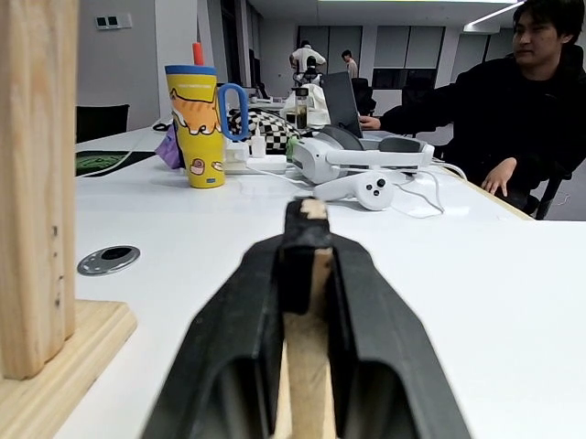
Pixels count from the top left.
distance from the thin crossbar @ 308,352 to point 328,278 is roughly 2.5 cm
The thin crossbar @ 308,352 has a depth from the camera of 8.2 cm.
Of the two, point 446,278 and point 328,278, the farther is point 446,278.
The camera sees point 468,254 at a depth of 31.4 cm.
Ranking point 32,103 and point 517,422 by depth, the farther comes out as point 517,422.
